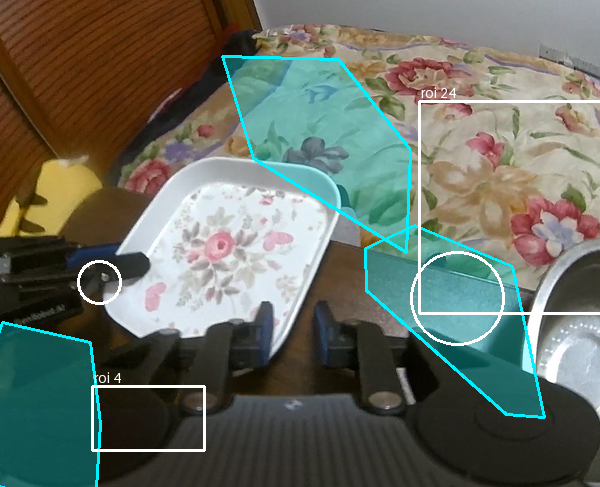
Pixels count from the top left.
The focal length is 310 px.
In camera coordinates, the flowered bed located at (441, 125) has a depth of twenty-four inches.
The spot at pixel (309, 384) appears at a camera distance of six inches.
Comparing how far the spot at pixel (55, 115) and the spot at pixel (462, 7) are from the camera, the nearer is the spot at pixel (55, 115).
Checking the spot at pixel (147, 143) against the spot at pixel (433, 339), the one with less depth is the spot at pixel (433, 339).
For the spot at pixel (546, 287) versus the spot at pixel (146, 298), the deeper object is the spot at pixel (146, 298).
